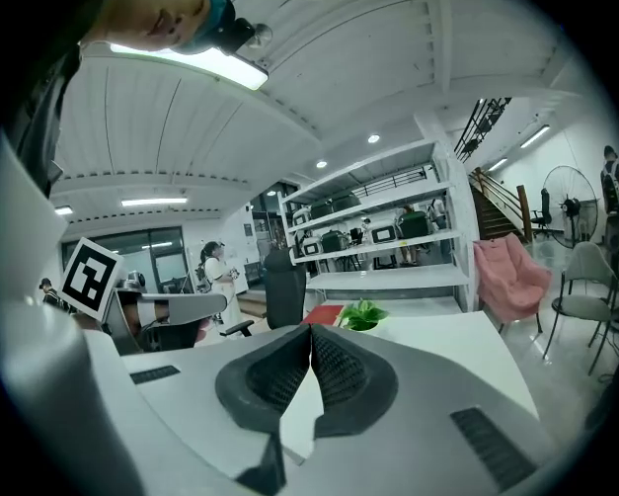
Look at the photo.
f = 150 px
Question: Find the depth of the spot at pixel (271, 162). Report lengths in meters. Just the number.
Answer: 2.64

Question: quick check: the spot at pixel (386, 262) or the spot at pixel (184, 172) closer to cam?
Answer: spot at pixel (184, 172)

Question: What distance is the spot at pixel (419, 232) from the camera at? Report lengths in meters. Just the number.
Answer: 1.22

Question: Please tell me the depth of the spot at pixel (279, 138) as seen from the camera. Report lengths in meters. Just the number.
Answer: 2.06

Question: what depth is the spot at pixel (311, 144) at
Report lengths in meters. Just the number.
Answer: 2.30

Question: Give the depth of the spot at pixel (317, 144) relative to the camera. Report lengths in meters. Just the number.
Answer: 2.12

Question: How far do you reckon the spot at pixel (271, 162) is from the spot at pixel (184, 172)? Report lengths in meters. Just the number.
Answer: 1.64

